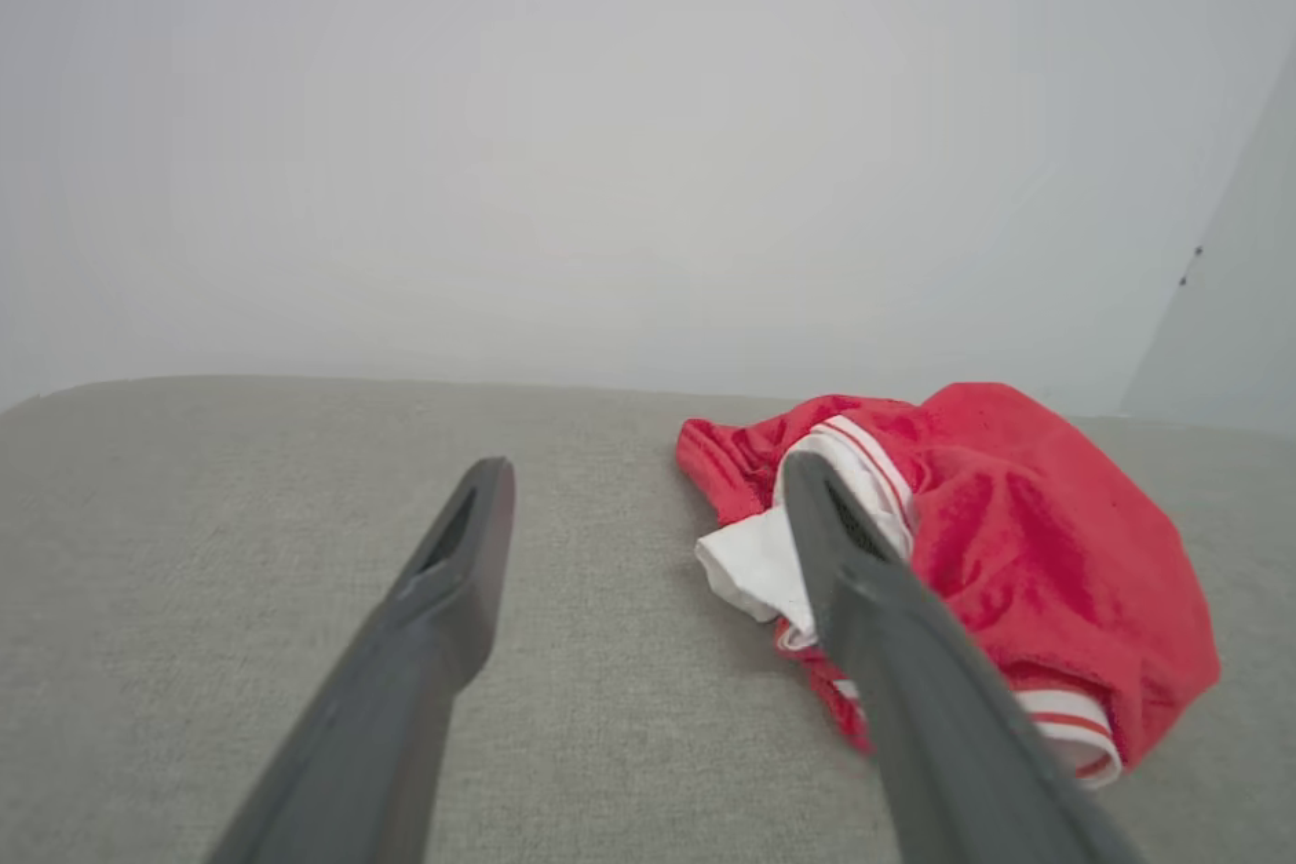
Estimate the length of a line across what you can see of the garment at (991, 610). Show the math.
Actual size ≈ 20.0 cm
Endpoints: (792, 411), (1139, 758)
Size in the image = √((1139 - 792)² + (758 - 411)²) = 491 px
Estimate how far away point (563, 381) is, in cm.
64.0
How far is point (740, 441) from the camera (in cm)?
37.6
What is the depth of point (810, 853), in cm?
21.4
